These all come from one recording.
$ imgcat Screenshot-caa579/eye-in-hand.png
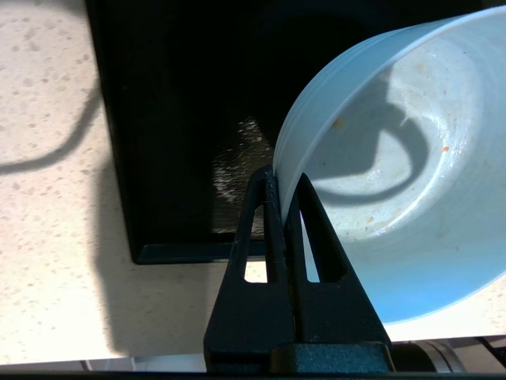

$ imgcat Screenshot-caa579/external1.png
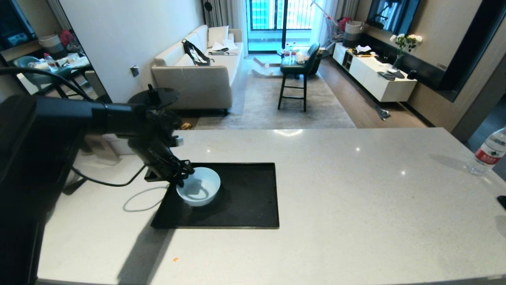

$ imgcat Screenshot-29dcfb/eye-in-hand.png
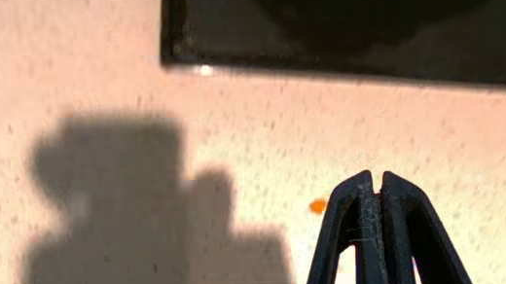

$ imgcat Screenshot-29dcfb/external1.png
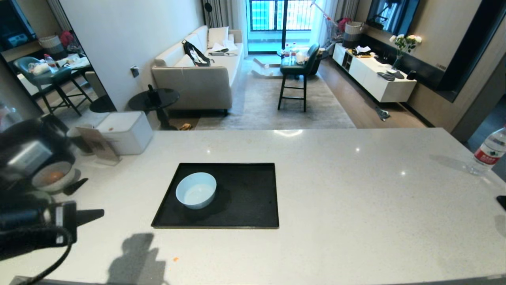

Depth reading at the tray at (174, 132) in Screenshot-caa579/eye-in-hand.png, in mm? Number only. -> 187
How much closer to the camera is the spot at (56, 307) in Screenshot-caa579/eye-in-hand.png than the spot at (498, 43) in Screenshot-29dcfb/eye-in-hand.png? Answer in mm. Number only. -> 160
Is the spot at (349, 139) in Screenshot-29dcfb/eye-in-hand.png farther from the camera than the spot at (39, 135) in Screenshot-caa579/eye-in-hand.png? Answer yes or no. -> yes
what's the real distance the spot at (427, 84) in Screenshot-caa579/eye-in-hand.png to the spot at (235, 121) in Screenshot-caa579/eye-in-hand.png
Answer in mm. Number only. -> 95
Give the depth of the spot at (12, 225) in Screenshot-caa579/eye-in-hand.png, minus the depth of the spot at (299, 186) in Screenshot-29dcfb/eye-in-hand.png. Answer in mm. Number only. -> -169
